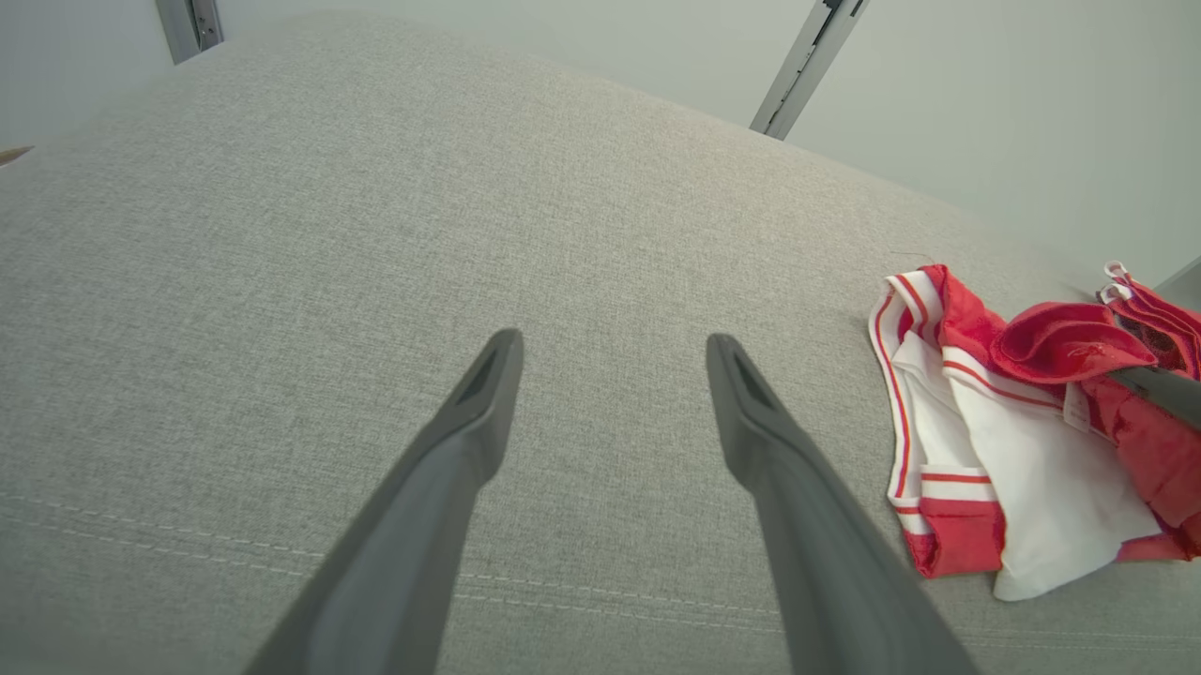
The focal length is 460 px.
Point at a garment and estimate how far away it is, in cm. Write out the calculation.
Position in the image: (998, 502)
Edge pixels: (884, 292), (1061, 584)
Apparent span = √((1061 - 884)² + (584 - 292)²) = 341 px
Physical span ≈ 18.0 cm
Depth = focal length · physical span / apparent span = 460 · 18.0 / 341 = 24.3 cm
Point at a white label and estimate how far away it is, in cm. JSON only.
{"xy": [1077, 418], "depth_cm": 26.5}
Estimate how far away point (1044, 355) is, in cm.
25.1
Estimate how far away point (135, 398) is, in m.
0.164
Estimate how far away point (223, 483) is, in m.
0.162
